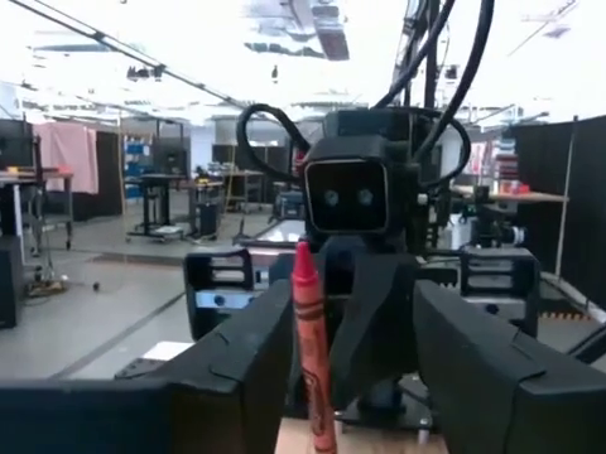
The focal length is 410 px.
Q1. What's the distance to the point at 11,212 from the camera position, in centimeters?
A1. Approx. 396.5 cm

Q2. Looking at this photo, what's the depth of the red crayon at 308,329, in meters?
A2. Approx. 0.121 m

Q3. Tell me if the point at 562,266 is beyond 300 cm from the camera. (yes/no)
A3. Yes

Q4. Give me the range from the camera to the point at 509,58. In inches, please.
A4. Approx. 183.8 in

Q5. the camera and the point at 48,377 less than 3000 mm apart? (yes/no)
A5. Yes

